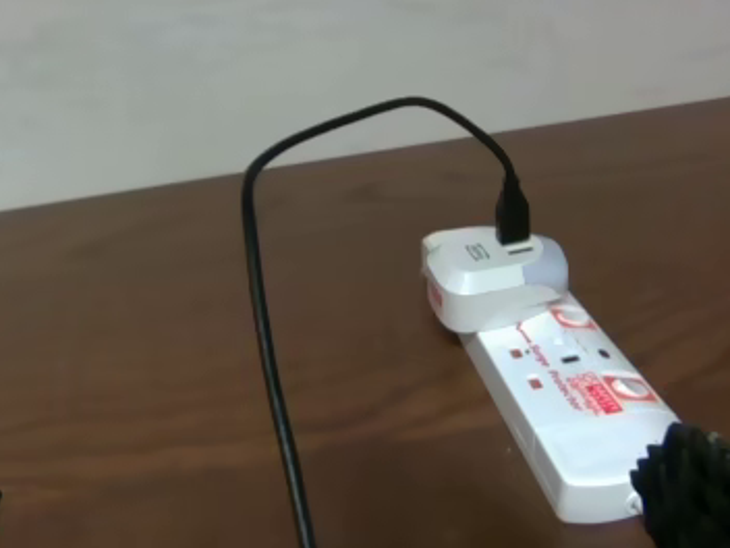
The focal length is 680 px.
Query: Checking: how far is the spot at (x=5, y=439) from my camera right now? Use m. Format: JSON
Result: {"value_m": 0.344}
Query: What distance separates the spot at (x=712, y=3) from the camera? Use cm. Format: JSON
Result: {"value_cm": 63.0}
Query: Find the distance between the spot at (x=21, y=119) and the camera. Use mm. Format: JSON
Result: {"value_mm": 549}
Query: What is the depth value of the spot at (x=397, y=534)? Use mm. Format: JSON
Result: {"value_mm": 287}
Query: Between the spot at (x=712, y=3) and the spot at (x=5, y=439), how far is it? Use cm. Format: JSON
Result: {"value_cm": 66.8}
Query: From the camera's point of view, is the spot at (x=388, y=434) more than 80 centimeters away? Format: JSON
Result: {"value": false}
